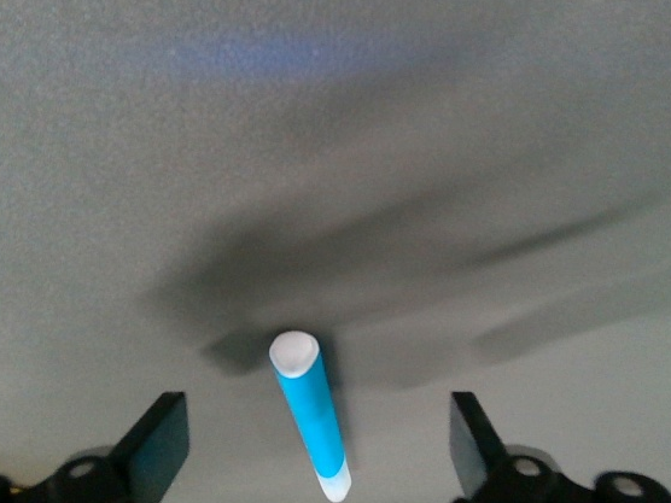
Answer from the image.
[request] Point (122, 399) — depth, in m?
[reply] Roughly 0.171 m.
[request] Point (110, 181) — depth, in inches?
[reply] Roughly 3.9 in.
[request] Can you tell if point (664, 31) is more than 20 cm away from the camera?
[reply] No.
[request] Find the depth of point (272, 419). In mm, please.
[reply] Roughly 188 mm.
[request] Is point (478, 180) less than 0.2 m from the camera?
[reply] Yes.
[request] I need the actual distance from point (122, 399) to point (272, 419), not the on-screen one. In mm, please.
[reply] Roughly 57 mm.
